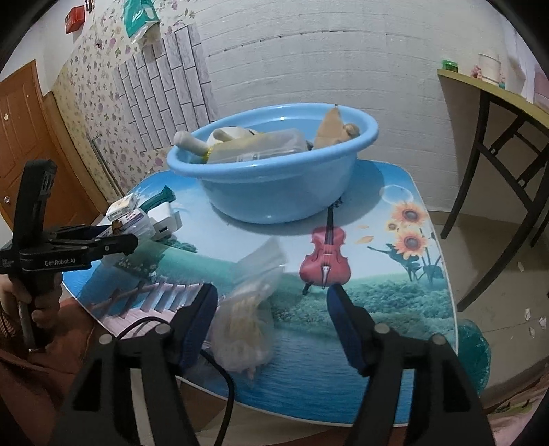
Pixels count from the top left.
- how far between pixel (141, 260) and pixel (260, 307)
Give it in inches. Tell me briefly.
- The estimated distance from pixel (260, 307) to pixel (141, 260) is 7.0 in.
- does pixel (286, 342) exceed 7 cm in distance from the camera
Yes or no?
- Yes.
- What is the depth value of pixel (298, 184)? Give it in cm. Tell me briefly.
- Pixel (298, 184) has a depth from the camera of 17.6 cm.
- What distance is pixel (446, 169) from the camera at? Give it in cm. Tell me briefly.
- The camera is separated from pixel (446, 169) by 64.7 cm.
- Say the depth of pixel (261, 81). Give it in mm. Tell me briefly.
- Pixel (261, 81) lies at roughly 657 mm from the camera.
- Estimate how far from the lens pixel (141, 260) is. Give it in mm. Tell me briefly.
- From the viewpoint of this photo, pixel (141, 260) is 233 mm away.
